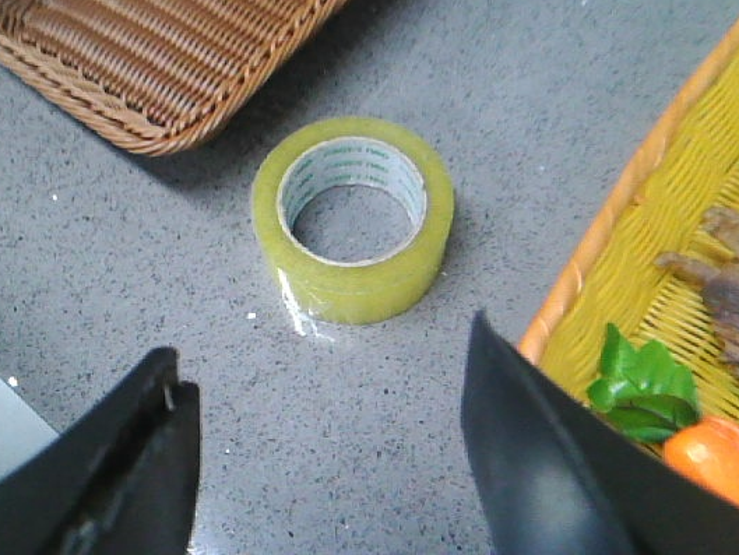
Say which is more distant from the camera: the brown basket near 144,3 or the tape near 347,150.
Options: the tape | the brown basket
the brown basket

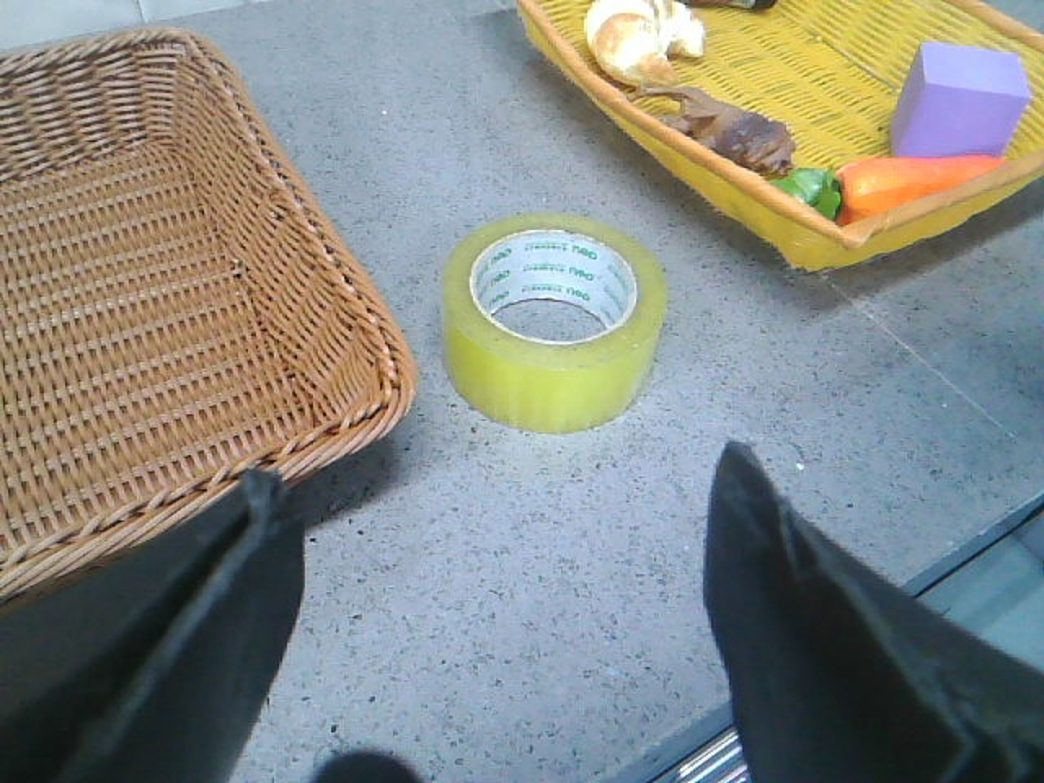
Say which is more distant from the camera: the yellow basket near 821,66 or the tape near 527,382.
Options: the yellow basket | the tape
the yellow basket

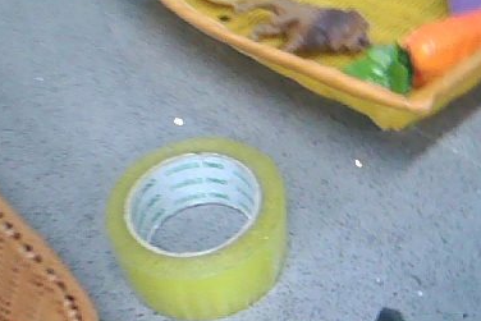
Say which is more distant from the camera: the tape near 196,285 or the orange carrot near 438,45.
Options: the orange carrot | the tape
the orange carrot

